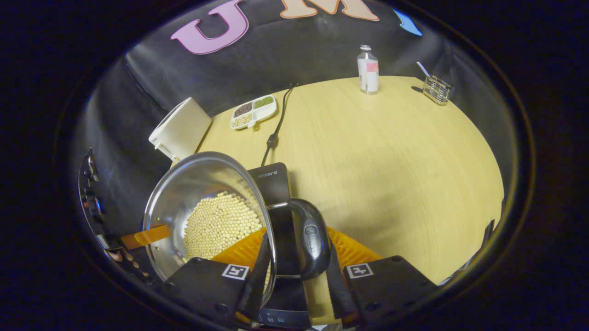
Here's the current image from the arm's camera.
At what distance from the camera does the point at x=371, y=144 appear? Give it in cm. Roughly 27.3 centimetres.
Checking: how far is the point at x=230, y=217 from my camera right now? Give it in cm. Roughly 19.3 centimetres.
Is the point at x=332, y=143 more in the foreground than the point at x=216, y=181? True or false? False.
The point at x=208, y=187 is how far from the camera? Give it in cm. Roughly 21.9 centimetres.
